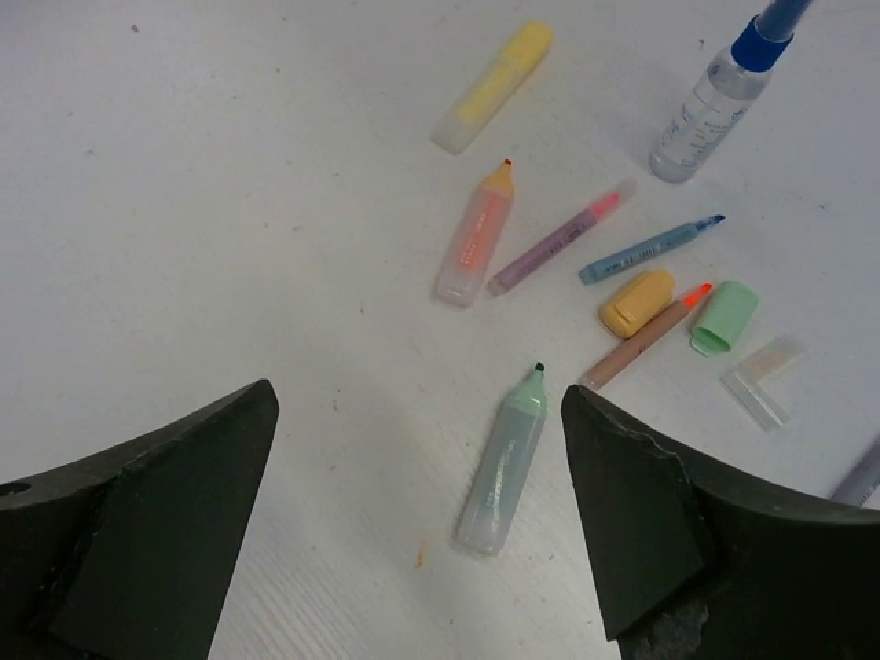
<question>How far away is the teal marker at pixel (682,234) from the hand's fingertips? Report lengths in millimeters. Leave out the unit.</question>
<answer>252</answer>
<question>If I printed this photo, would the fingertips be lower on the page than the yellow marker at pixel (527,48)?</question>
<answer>yes</answer>
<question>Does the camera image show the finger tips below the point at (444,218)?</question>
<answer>yes</answer>
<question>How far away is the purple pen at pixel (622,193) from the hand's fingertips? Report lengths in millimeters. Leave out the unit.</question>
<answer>257</answer>
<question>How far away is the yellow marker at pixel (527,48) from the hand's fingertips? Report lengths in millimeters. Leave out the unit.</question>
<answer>310</answer>
